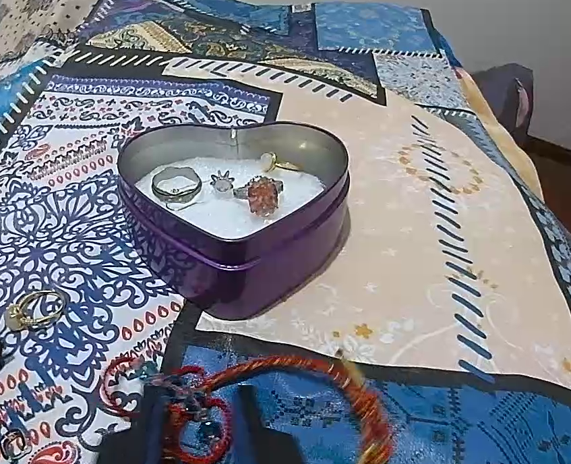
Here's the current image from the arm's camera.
**Question:** Give the range difference of the spot at (474, 160) relative to the spot at (328, 291). [cm] No need to be exact.
**Answer:** It's 10cm deeper.

**Question:** Let me check the distance from the spot at (234, 151) to the spot at (474, 160). [cm] No need to be exact.
**Answer:** Roughly 16cm.

**Question:** I'm checking: the spot at (234, 151) further than 40cm from the camera? True or false?
**Answer:** false

